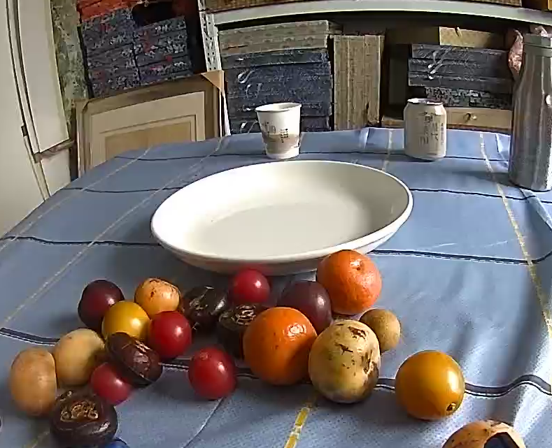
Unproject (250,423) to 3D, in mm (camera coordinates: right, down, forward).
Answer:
(-16, 109, 219)

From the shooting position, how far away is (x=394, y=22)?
4.695ft

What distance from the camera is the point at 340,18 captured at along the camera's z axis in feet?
4.813

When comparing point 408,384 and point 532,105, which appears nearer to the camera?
point 408,384

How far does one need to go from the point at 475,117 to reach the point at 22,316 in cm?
142.9

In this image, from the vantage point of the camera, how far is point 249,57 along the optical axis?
1.514 m

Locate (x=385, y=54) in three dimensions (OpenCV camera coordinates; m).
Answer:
(0.382, -0.644, 1.476)

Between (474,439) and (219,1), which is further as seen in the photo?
(219,1)

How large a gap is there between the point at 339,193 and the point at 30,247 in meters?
0.401

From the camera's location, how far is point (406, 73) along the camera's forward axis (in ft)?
4.694

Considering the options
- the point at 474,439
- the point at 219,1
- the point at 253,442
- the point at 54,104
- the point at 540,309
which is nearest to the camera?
the point at 474,439

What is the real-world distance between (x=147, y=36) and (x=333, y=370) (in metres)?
1.735

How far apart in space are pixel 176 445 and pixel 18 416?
13.2 centimetres

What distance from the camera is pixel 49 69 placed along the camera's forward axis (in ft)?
5.026

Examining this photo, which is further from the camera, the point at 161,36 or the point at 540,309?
the point at 161,36

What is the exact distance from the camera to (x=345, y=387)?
0.213 metres

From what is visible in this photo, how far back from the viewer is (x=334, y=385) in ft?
0.702

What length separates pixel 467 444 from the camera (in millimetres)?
155

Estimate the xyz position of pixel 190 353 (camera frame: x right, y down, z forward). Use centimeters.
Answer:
(-6.0, 8.8, 28.5)

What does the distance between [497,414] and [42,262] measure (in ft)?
1.599

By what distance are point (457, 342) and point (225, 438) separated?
0.163m

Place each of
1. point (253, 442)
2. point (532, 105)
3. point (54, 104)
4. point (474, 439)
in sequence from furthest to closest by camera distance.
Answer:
point (54, 104)
point (532, 105)
point (253, 442)
point (474, 439)

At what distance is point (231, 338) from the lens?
0.274 m
